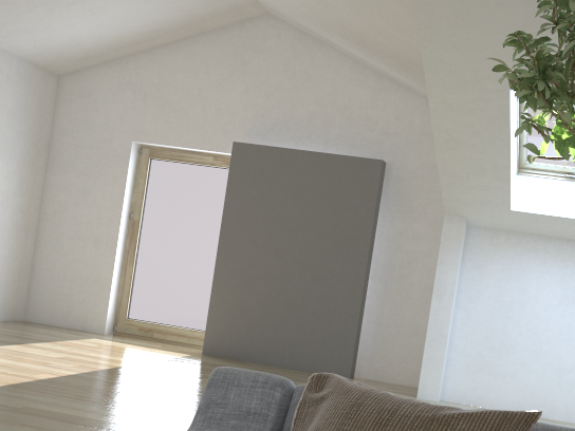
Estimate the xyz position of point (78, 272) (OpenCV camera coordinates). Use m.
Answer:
(-2.30, 0.64, 10.73)

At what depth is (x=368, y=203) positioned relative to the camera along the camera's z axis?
31.2 feet

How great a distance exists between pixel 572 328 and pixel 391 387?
75.5 inches

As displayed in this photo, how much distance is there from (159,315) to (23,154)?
87.7 inches

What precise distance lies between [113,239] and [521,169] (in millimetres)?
4712

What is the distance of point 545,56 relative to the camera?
2.62 meters

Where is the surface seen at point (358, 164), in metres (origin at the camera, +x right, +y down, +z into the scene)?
(0.73, -0.51, 9.58)

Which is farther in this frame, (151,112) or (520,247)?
(151,112)

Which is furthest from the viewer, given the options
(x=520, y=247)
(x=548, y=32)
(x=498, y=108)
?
(x=520, y=247)

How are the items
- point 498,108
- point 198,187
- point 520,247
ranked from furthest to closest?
point 198,187, point 520,247, point 498,108

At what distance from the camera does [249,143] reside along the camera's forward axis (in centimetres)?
1029

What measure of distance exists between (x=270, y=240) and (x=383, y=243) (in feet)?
3.84

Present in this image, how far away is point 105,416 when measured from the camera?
533cm

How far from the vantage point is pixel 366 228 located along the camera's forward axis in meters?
9.49

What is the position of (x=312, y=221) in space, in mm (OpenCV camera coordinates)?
(258, 63, 9660)

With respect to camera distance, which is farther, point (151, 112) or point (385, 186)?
point (151, 112)

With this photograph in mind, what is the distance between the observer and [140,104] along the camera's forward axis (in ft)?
35.1

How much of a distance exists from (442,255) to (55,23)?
4402mm

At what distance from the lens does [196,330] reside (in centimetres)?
1046

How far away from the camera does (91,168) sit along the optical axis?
10.8 m

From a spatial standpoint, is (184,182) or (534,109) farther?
(184,182)

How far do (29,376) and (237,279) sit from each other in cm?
357

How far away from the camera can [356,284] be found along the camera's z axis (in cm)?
946
